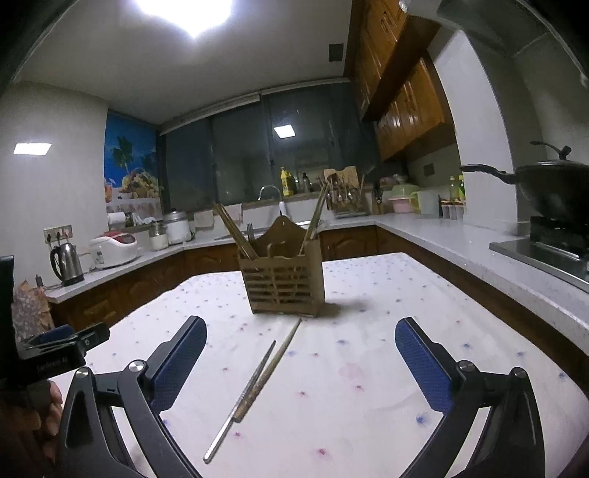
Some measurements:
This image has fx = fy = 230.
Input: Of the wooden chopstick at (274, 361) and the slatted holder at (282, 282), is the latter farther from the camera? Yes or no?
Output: yes
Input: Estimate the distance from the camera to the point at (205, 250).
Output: 1.58 metres
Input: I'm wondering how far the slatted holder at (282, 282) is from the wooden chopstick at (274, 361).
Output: 0.15 metres
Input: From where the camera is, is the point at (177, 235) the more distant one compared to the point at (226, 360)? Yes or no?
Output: yes
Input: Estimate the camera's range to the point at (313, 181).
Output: 2.05 metres
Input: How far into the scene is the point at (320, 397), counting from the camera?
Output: 0.21 metres
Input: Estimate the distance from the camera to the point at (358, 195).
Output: 1.71 metres
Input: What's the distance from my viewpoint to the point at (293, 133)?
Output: 2.02 metres
